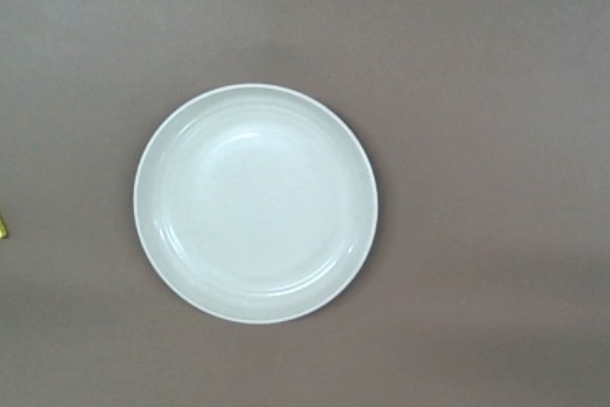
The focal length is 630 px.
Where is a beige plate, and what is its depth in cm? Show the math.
Pixel: (255, 204)
Endpoints: (133, 204), (378, 204)
Apparent size = 378 - 133 = 245 px
Physical size ≈ 20.1 cm
Distance from the camera = focal length · physical size / apparent size = 630 · 20.1 / 245 = 51.7 cm
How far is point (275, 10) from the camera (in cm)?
50.7
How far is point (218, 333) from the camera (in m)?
0.55
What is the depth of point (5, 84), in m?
0.51
